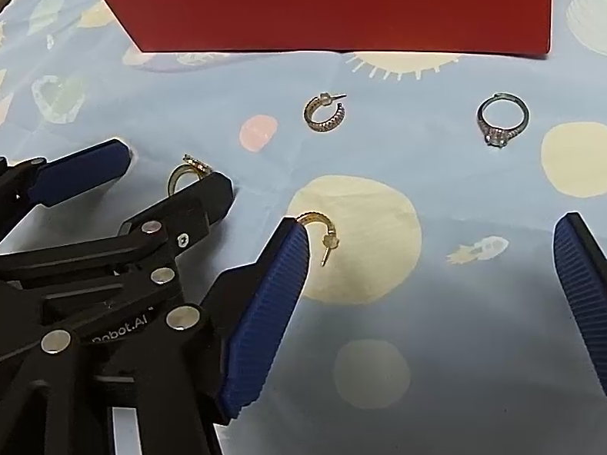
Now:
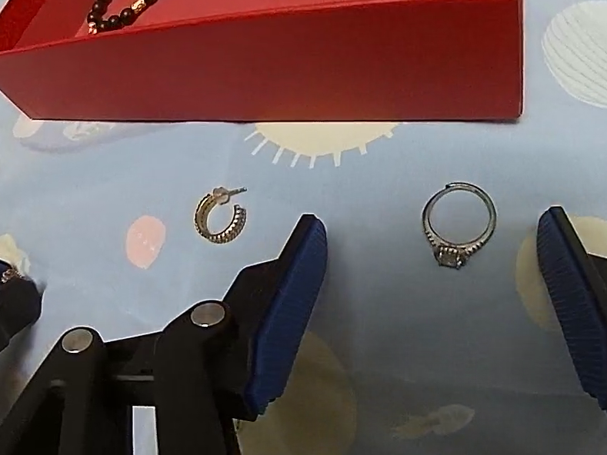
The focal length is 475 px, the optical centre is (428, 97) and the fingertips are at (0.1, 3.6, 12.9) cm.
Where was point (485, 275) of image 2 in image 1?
[520, 152]
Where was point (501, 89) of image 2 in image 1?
[535, 30]
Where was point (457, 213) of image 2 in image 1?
[501, 112]
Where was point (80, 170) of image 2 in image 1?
[193, 85]
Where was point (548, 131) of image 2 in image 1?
[567, 66]
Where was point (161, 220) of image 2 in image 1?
[273, 117]
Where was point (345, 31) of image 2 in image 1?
out of view
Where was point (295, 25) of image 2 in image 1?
out of view
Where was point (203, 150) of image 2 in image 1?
[310, 70]
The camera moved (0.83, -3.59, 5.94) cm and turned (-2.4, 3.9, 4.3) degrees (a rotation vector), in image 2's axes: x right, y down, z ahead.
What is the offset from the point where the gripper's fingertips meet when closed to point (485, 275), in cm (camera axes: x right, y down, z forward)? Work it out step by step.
Match in image 1: (520, 152)
Lens distortion: small
Corrected for the turn = (520, 152) rotated by (2.4, -3.9, -4.3) degrees = (490, 126)
Shift in y = 126 - 275 = -149 px
Pixels from centre = 126 - 97 = 29 px
Depth = (focal length × move down - pixels from centre × move ahead) / shift = (475 × (-3.59) - 29 × 5.94) / (-149) = (-1705.25 - 172.26) / (-149) = -1877.51 / (-149) = 12.6 cm
Right of the camera ≈ 1.6 cm
Down from the camera ≈ 5.0 cm
From the fingertips = (right, down, depth) - fingertips = (1.6, 5.0, 12.6) - (0.1, 3.6, 12.9) = (1.5, 1.4, -0.3) cm
Would the fingertips close on that exact spot? maybe
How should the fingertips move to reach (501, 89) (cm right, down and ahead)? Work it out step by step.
Match in image 1: (535, 30)
Lens distortion: small
Corrected for the turn = (535, 30) rotated by (2.4, -3.9, -4.3) degrees = (496, 4)
Shift in y = 4 - 89 = -85 px
Pixels from centre = 4 - 97 = -93 px
Depth = (focal length × move down - pixels from centre × move ahead) / shift = (475 × (-3.59) - (-93) × 5.94) / (-85) = (-1705.25 - (-552.42)) / (-85) = -1152.83 / (-85) = 13.6 cm
Right of the camera = (x - centre x) × depth / focal length = (501 - 428) × 13.6 / 475 = 2.1 cm
Down from the camera = (y - centre y) × depth / focal length = (89 - 97) × 13.6 / 475 = -0.2 cm
From the fingertips = (right, down, depth) - fingertips = (2.1, -0.2, 13.6) - (0.1, 3.6, 12.9) = (2.0, -3.8, 0.7) cm
Would the fingertips close on that exact spot? no
